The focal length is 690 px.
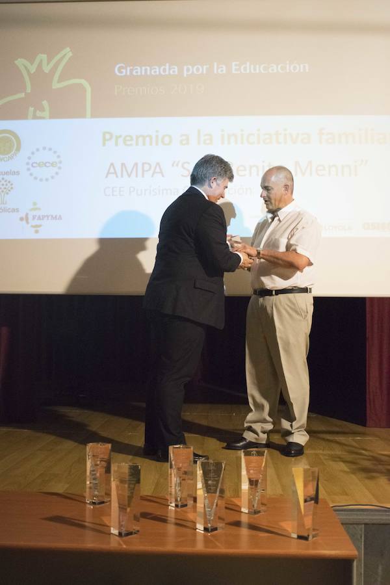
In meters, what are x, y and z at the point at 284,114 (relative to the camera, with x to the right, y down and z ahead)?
(0.48, -0.96, 3.72)

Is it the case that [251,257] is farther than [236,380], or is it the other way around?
[236,380]

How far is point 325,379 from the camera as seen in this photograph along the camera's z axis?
6223 millimetres

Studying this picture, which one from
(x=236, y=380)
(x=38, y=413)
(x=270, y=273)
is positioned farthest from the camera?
(x=236, y=380)

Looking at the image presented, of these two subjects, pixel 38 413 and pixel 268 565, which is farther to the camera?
pixel 38 413

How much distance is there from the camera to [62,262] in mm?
3799

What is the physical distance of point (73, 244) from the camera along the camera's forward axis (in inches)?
149

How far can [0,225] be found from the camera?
381 cm

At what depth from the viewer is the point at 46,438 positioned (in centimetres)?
396

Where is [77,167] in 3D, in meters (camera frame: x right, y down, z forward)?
(-0.64, -0.68, 3.78)

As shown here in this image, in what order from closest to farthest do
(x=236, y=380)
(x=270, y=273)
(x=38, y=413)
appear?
(x=270, y=273) → (x=38, y=413) → (x=236, y=380)

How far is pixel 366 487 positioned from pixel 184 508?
1475 millimetres

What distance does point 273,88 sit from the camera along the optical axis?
3.72 meters

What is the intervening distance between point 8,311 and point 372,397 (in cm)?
242

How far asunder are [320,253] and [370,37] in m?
1.18

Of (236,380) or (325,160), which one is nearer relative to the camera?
(325,160)

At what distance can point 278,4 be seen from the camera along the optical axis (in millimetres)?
3691

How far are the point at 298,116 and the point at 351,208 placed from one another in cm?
57

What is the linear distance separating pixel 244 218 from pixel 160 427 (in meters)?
1.21

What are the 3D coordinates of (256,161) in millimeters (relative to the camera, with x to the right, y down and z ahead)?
(329, -702, 3711)

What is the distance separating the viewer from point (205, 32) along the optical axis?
3729mm

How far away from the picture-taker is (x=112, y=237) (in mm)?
3766

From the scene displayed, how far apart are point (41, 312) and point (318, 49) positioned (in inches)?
157
